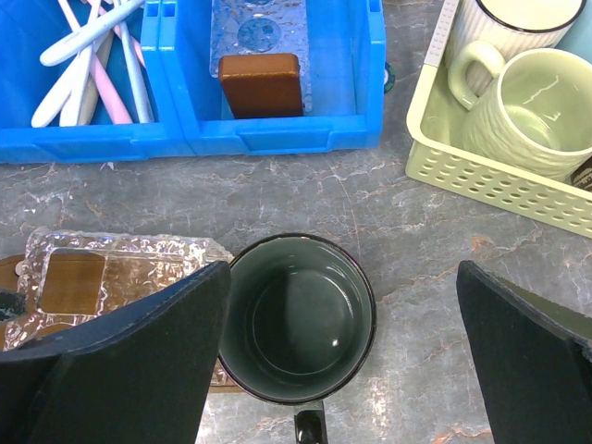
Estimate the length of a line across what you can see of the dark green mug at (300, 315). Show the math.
Actual span ≈ 8.9 cm
Edges: (289, 404), (310, 235)
Span in the image = √((310 - 289)² + (404 - 235)²) = 170 px
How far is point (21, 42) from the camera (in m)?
0.329
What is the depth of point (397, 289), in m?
0.334
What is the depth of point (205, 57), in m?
0.316
